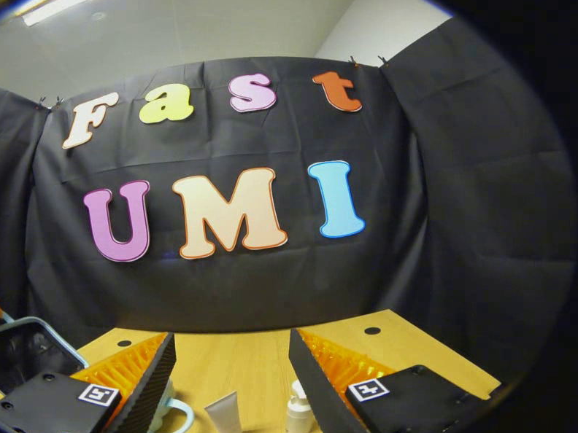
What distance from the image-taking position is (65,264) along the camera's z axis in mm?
598

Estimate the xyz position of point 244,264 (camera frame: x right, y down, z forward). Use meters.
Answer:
(-0.146, 0.181, 0.753)

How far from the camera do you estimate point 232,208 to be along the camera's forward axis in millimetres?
774

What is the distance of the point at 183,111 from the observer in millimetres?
817

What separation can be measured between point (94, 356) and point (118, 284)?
0.34 m

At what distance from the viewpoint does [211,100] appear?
85.4cm

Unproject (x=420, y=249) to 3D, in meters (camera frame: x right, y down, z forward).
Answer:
(0.600, 0.147, 0.915)

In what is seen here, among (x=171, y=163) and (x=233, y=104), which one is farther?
(x=233, y=104)

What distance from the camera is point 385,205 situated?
2.912ft

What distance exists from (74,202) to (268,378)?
3.331 feet

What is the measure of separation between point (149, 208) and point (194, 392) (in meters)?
0.69

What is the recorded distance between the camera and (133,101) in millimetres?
779

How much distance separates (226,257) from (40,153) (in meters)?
1.15

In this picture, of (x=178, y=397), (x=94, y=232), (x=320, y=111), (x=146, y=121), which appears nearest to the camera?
(x=178, y=397)

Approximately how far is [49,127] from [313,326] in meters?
1.70

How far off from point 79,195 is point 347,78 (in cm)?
144.3

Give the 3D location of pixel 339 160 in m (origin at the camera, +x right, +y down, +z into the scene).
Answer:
(0.210, -0.249, 0.896)

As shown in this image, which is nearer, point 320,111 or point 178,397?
point 178,397

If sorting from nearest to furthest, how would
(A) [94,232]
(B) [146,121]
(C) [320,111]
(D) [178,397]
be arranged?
(D) [178,397] < (A) [94,232] < (B) [146,121] < (C) [320,111]

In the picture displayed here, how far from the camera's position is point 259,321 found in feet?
2.49

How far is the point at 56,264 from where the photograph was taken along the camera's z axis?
0.58m

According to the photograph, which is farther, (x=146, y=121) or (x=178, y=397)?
(x=146, y=121)

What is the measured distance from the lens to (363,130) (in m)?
0.96
